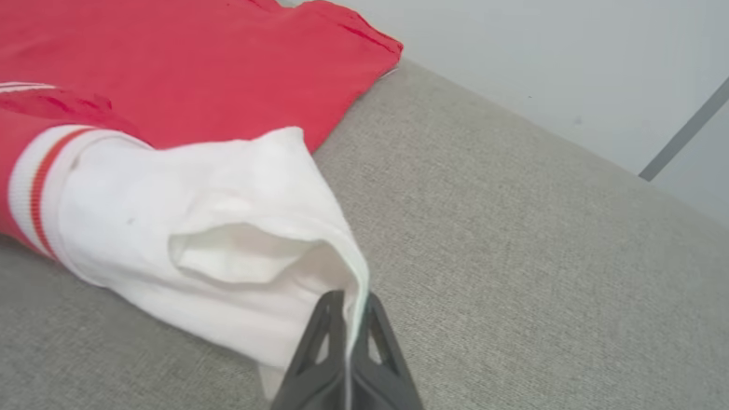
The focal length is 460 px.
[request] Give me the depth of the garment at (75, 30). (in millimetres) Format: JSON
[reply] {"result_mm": 266}
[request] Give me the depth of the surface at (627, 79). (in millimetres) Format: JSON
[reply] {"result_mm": 522}
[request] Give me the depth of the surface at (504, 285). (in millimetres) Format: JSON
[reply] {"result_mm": 249}
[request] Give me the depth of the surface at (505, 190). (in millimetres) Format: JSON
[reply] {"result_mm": 309}
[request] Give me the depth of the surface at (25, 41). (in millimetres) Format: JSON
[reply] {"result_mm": 247}
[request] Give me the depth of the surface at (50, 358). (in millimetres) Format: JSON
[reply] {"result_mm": 159}
